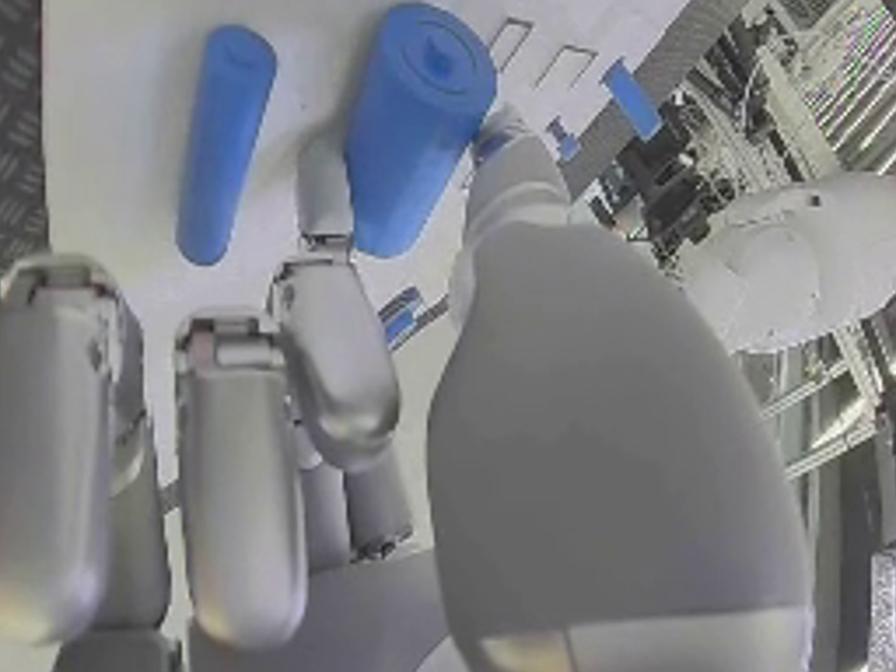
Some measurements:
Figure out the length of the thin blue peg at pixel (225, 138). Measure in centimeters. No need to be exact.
5
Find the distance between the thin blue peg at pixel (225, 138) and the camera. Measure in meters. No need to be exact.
0.09
